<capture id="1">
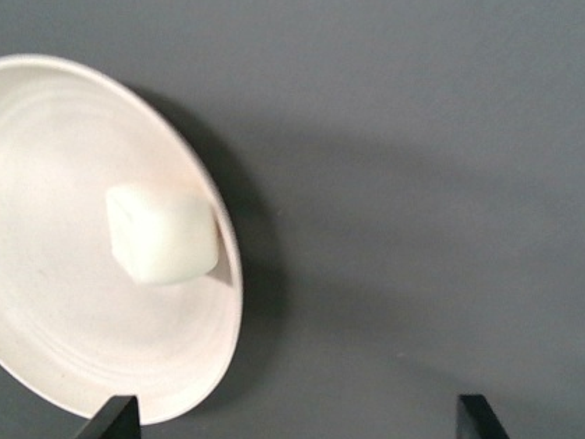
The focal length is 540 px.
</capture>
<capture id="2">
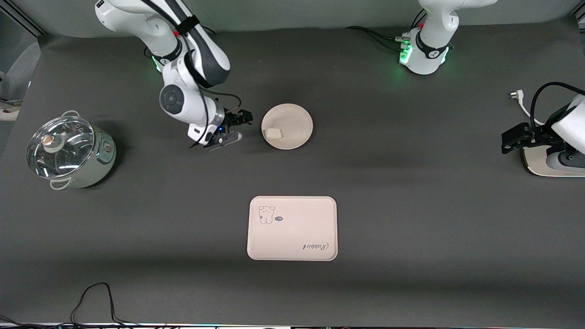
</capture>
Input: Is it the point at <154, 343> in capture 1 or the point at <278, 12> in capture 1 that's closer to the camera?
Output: The point at <278, 12> in capture 1
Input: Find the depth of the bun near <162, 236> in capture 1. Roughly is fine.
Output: 25 centimetres
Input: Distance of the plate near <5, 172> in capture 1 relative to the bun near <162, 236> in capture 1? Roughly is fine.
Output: 12 centimetres
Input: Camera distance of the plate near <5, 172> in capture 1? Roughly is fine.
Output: 30 centimetres
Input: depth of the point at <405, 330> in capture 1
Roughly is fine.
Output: 26 centimetres
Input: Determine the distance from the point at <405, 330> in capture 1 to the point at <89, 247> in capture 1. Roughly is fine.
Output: 18 centimetres
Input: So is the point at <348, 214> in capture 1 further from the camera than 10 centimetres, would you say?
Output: Yes
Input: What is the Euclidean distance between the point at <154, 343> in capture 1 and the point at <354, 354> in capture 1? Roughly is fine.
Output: 12 centimetres
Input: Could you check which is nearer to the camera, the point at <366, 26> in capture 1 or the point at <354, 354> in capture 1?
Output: The point at <366, 26> in capture 1
